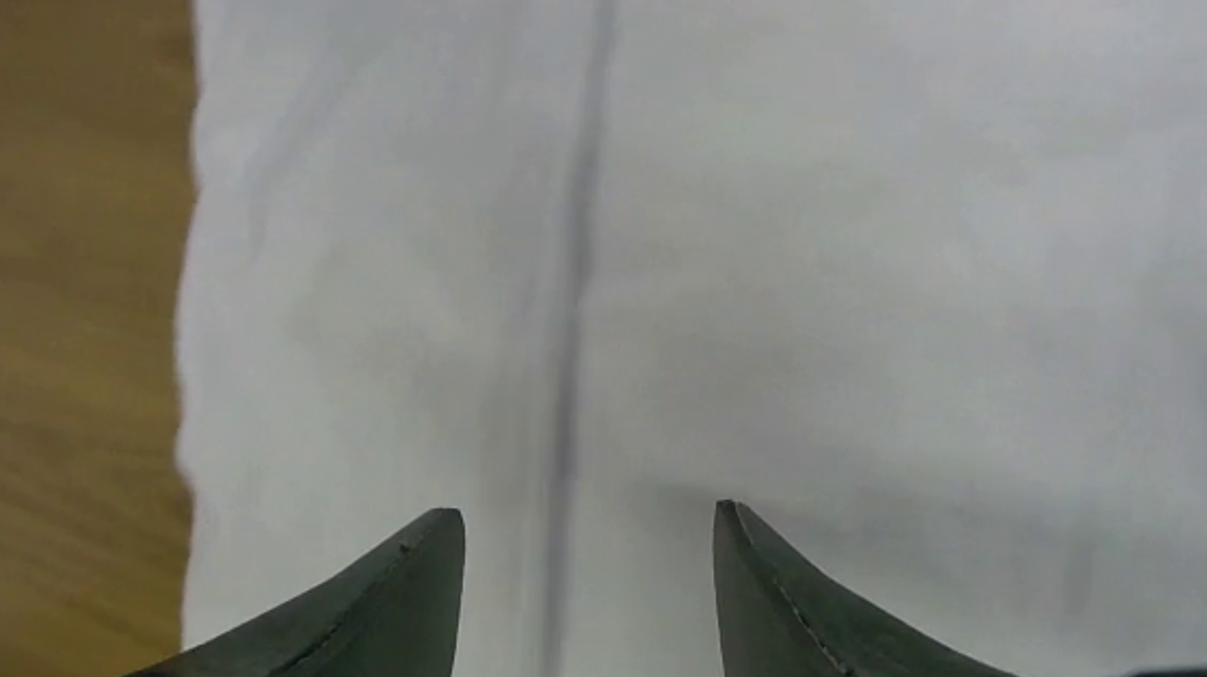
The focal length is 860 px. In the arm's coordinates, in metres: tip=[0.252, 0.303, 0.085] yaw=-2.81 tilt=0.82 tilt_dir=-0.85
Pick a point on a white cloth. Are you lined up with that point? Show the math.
White cloth: at (868, 215)
Spot straight below the gripper: (684, 468)
Gap right in the picture ≈ 0.041 m
Gap up in the picture ≈ 0.056 m
Picture right, in the arm's axes = (cos(yaw), sin(yaw)) = (cos(-2.81), sin(-2.81)) = (-0.946, -0.326)
Picture up, in the arm's axes = (-sin(yaw), cos(yaw)) = (0.326, -0.946)
Move = gap right × picture right + gap up × picture up = 0.041 × (-0.946, -0.326) + 0.056 × (0.326, -0.946) = (-0.021, -0.066) m
Target = tip + move = (0.252, 0.303) + (-0.021, -0.066) = (0.231, 0.237) m
Length of the move = √((-0.021)² + (-0.066)²) = 0.069 m
Lined up (within 0.02 m)? 0.069 ≥ 0.02, so no
